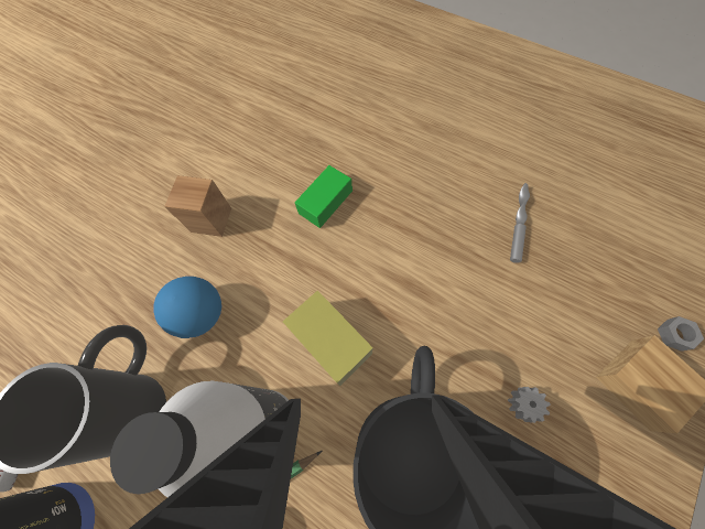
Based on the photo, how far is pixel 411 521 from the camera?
263 mm

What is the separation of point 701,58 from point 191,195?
7.949 ft

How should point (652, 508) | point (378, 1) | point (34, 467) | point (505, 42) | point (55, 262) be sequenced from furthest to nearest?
point (378, 1), point (505, 42), point (55, 262), point (652, 508), point (34, 467)

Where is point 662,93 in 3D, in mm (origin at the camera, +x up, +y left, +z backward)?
(213, -385, -438)

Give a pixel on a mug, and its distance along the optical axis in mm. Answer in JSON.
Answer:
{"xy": [409, 462], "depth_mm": 294}

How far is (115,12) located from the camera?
52.9 cm

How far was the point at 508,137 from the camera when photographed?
1.378 ft

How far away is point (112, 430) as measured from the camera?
0.253 meters

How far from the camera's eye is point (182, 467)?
0.485ft

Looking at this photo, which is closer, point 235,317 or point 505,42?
point 235,317

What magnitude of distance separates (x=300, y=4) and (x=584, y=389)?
1.995 ft

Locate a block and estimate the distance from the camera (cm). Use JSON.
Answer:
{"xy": [328, 337], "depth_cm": 29.7}

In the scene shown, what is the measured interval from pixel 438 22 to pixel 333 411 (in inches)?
20.73

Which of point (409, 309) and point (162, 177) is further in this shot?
point (162, 177)

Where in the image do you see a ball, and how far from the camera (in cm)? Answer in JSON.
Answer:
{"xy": [187, 306], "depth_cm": 29.9}

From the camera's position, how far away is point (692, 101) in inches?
16.97

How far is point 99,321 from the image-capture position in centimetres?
35.2

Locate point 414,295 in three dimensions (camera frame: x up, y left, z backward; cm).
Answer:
(-3.1, -6.2, -35.1)

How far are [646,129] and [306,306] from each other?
1.474 feet

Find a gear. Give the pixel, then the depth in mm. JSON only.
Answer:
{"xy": [529, 405], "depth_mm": 295}

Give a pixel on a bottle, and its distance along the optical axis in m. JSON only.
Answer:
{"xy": [181, 442], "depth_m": 0.146}

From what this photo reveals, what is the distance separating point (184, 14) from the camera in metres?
0.522
